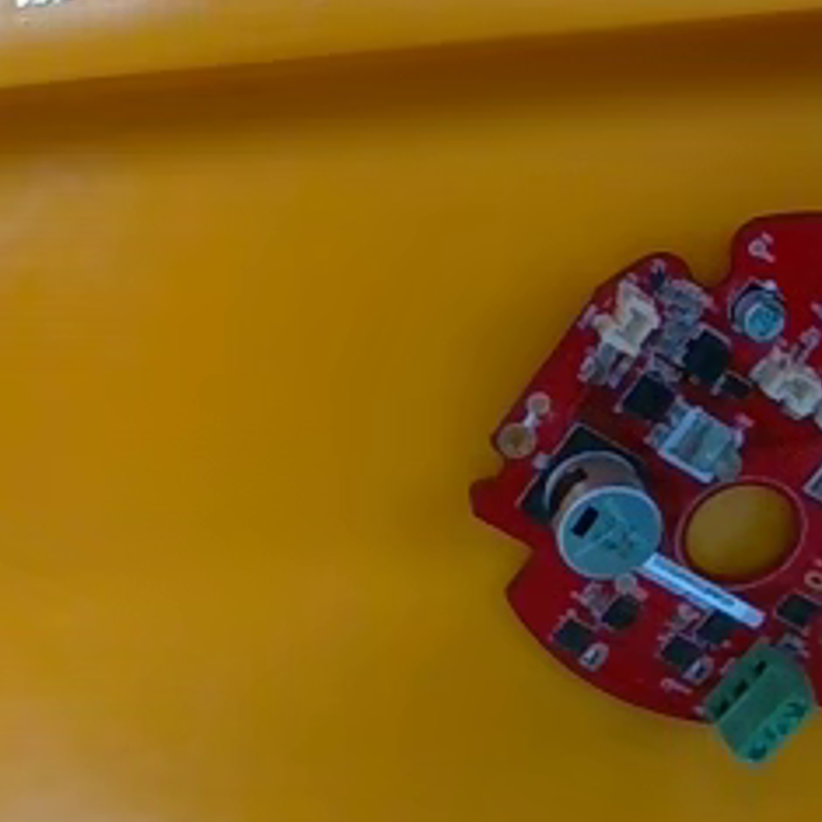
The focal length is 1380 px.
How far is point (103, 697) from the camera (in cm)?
24.3
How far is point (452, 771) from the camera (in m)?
0.25
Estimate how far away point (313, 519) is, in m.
0.23
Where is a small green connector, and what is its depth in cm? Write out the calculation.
Pixel: (760, 704)
Edge pixels: (725, 738), (797, 666)
Apparent size = √((797 - 725)² + (738 - 666)²) = 102 px
Real size ≈ 1.7 cm
Distance from the camera = focal length · real size / apparent size = 1380 · 1.7 / 102 = 23.0 cm
